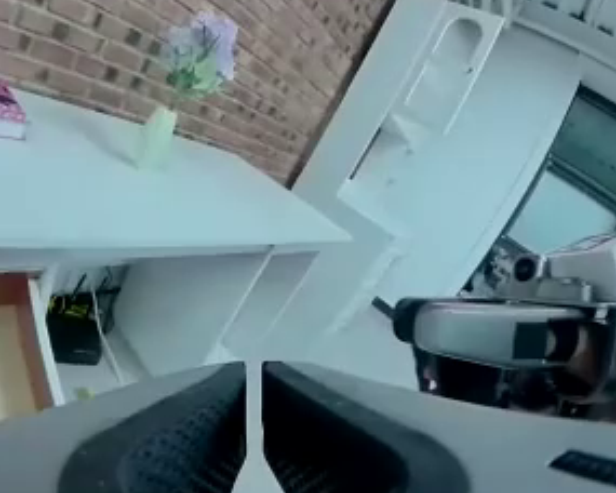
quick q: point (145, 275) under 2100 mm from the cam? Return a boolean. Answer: true
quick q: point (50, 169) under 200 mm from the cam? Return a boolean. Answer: false
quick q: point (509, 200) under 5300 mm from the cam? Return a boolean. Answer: true
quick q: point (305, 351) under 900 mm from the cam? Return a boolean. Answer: false
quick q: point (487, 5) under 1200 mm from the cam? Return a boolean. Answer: false
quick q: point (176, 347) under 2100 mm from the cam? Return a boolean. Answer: true
